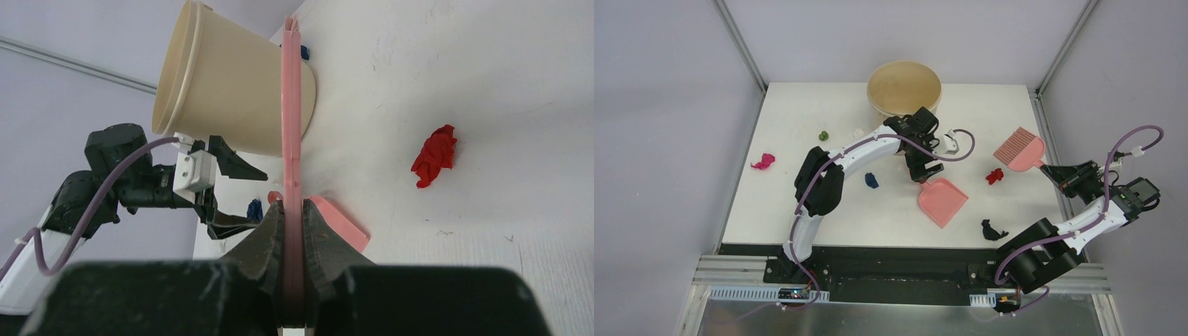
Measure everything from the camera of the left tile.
the red scrap @ (433, 155) - width: 3.6 cm
the red scrap @ (433, 155) long side: 7.5 cm
depth of the red scrap @ (433, 155): 31.6 cm
